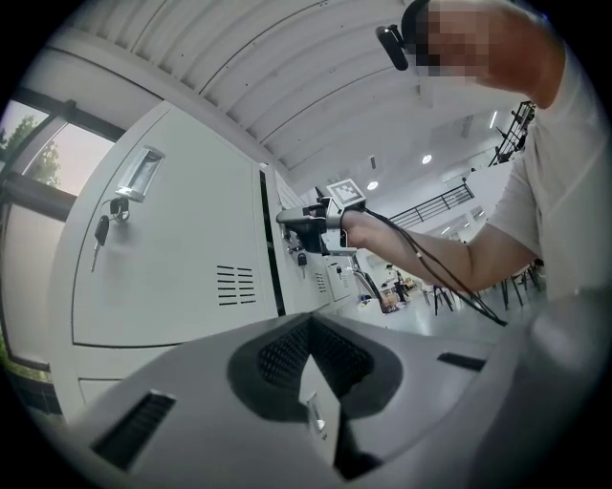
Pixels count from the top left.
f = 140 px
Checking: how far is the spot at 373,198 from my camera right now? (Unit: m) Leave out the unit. 6.20
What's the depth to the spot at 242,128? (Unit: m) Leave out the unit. 1.06
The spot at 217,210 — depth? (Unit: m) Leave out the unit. 0.23
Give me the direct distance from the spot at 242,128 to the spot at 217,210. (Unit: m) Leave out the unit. 1.36
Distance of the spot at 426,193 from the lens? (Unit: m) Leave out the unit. 5.23
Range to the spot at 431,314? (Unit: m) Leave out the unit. 2.79
